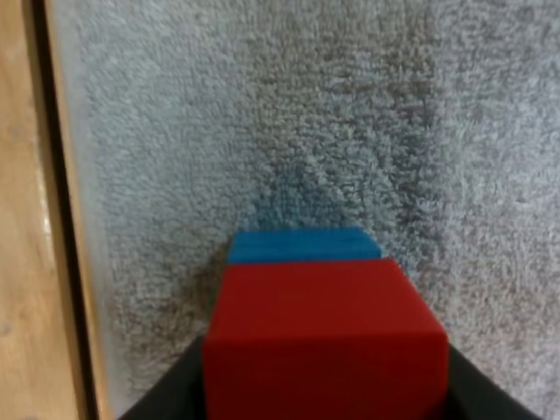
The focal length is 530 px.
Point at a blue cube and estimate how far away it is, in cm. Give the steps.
Pixel: (304, 245)
Edges: (230, 247), (376, 242)
Span in the image = √((376 − 230)² + (247 − 242)²) = 146 px
True span ≈ 3.8 cm
Distance = focal length × true span ÷ span in the image = 530 × 3.8 ÷ 146 = 13.8 cm
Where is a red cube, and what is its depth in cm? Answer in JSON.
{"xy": [325, 337], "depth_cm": 8.3}
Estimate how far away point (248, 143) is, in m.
0.167
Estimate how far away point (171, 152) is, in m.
0.166
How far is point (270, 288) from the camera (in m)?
0.103
